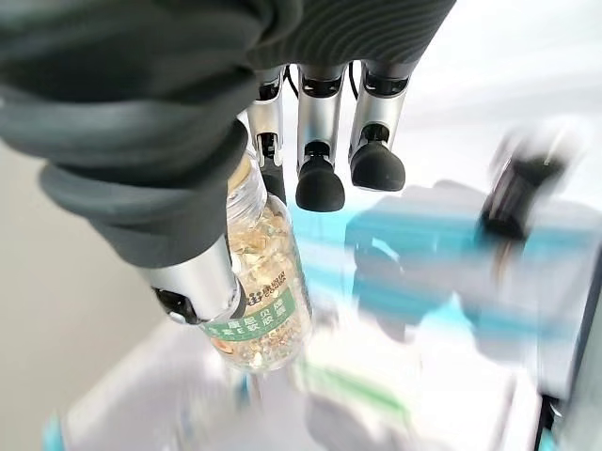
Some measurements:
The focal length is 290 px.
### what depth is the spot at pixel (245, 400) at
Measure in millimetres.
About 417 mm

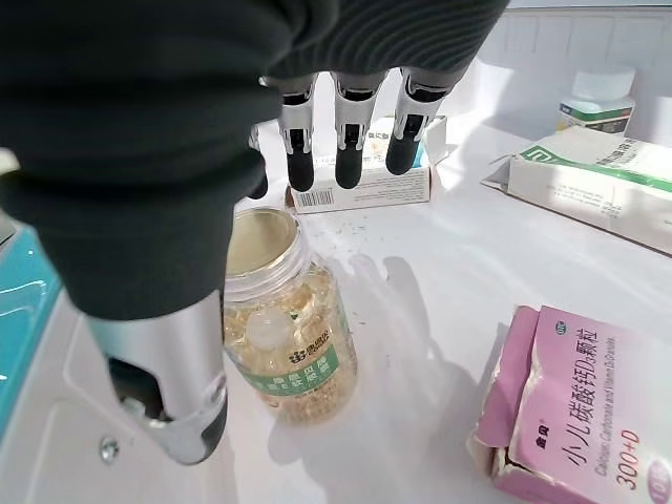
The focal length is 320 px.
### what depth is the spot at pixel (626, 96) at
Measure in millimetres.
About 258 mm

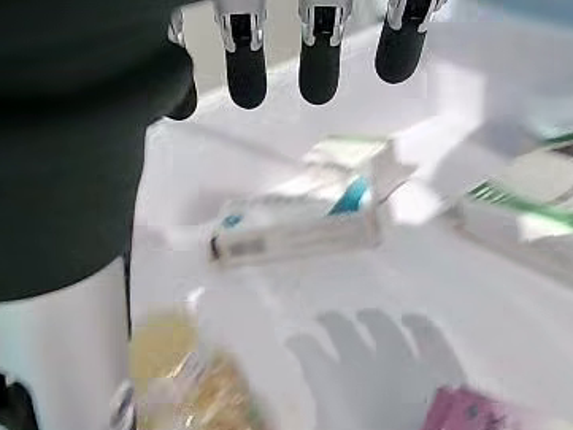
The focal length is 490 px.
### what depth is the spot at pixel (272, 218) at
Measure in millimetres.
About 367 mm

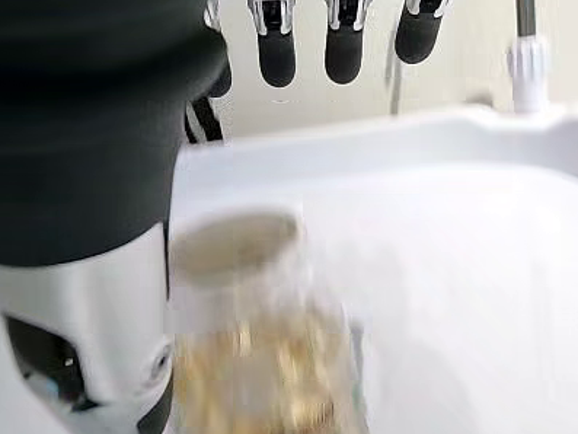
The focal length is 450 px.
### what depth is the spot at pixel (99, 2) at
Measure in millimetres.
About 43 mm

